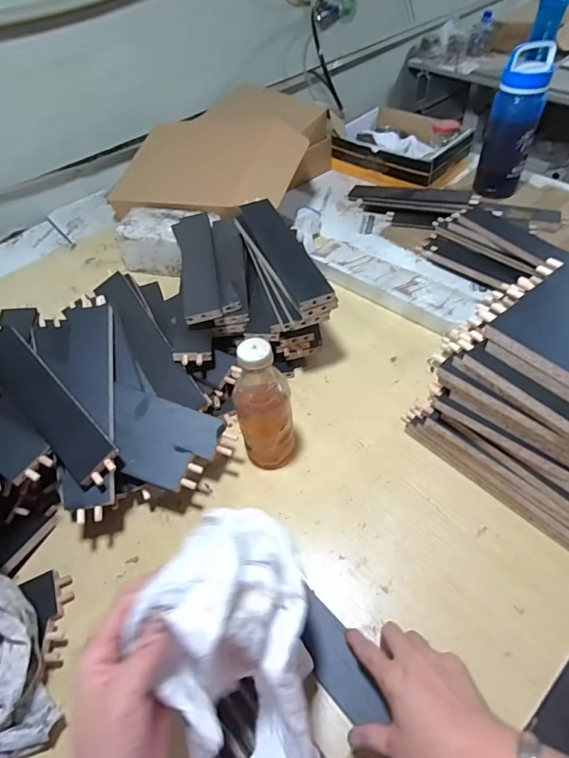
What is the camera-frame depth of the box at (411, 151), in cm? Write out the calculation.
Edge pixels: (332, 136), (462, 160)
True span across the view ≈ 35.2 cm
Span in the image = √((462 − 332)² + (160 − 136)²) = 132 px
Focal length ≈ 430 px
Depth = focal length × true span ÷ span in the image = 430 × 35.2 ÷ 132 = 114.7 cm
